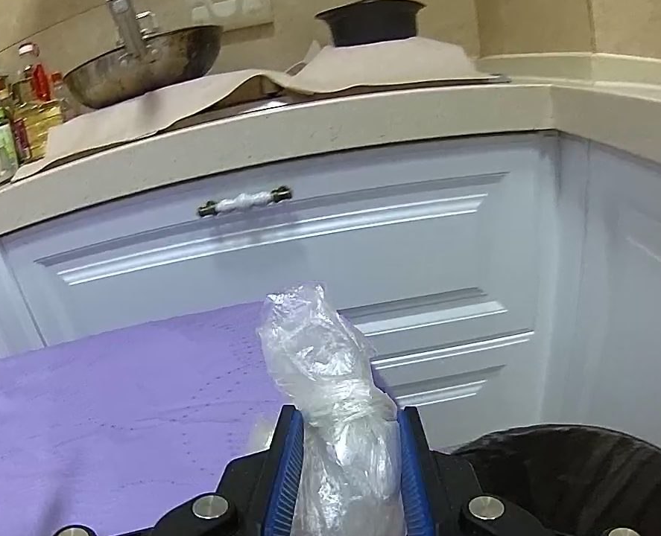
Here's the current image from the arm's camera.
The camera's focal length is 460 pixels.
Give an estimate of the distance between pixel (81, 197) and the black-lined trash bin at (648, 498). Use centimeters. A rough figure will do.
Answer: 70
Judging from the image, how far is pixel (1, 216) from pixel (131, 247) (centimeters)? A rough figure will do.
Answer: 21
how far pixel (658, 232) from pixel (44, 308)
Use centimeters. A rough figure will do.
Answer: 82
camera to the black-lined trash bin at (648, 498) distance pls
Use centimeters. A rough figure will do.
Answer: 27
How far is pixel (1, 216) from where the picture was taken (centimeters)? A rough figure will do.
Answer: 53
What distance separates pixel (592, 117) from pixel (353, 115) (centimeters)? A rough figure will do.
Answer: 28
